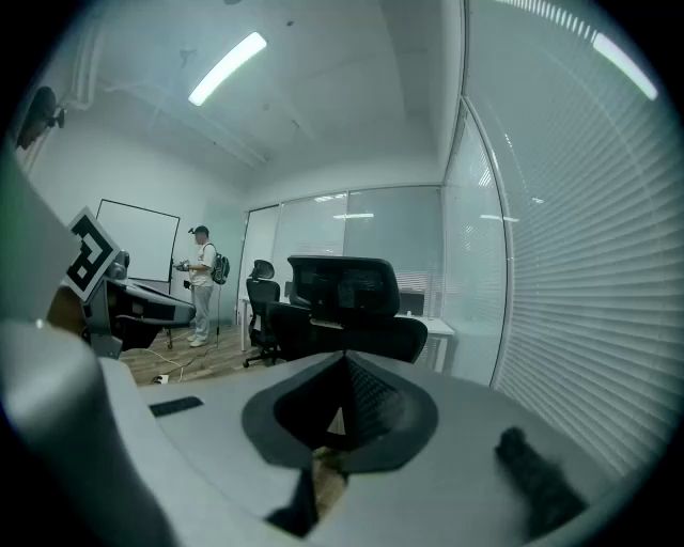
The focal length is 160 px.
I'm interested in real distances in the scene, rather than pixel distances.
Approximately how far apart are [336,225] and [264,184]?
2115mm

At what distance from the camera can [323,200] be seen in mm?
2375

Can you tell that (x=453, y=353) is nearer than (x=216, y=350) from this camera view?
Yes

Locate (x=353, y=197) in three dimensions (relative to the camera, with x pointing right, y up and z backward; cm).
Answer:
(11.1, 109.4, -220.5)

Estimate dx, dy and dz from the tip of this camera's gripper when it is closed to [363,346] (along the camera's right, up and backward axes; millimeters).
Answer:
(59, -158, -327)

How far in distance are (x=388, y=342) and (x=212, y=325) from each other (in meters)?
3.469

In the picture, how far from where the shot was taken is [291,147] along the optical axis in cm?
284.3

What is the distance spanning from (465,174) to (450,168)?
20.51 inches

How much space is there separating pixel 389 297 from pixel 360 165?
251.5cm

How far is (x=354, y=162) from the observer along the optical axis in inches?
89.32

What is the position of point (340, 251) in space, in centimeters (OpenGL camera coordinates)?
(-7.0, 28.6, -216.9)

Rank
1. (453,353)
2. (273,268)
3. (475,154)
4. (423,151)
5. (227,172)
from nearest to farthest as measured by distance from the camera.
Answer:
1. (475,154)
2. (453,353)
3. (273,268)
4. (423,151)
5. (227,172)

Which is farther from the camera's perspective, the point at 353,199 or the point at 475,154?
the point at 353,199

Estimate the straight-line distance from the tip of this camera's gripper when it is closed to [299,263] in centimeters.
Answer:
35.5

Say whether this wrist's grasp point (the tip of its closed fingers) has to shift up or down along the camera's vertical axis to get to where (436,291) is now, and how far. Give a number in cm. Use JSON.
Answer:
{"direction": "down", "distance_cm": 15.7}

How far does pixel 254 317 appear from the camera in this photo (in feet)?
5.169

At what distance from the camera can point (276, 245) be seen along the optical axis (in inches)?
102.55

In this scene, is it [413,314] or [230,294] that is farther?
[230,294]

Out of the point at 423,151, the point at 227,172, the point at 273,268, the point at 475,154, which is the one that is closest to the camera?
the point at 475,154

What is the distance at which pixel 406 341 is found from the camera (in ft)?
1.318

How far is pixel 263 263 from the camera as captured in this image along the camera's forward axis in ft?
5.048

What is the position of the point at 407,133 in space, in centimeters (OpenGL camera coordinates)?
(98.8, 222.6, -199.9)

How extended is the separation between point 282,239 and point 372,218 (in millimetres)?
1503

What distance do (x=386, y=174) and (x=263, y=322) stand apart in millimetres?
2451

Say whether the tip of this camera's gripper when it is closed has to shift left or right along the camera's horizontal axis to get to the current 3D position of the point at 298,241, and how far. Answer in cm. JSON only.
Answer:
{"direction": "left", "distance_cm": 72.4}

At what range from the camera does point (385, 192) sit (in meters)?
2.046

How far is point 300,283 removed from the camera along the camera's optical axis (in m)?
0.478
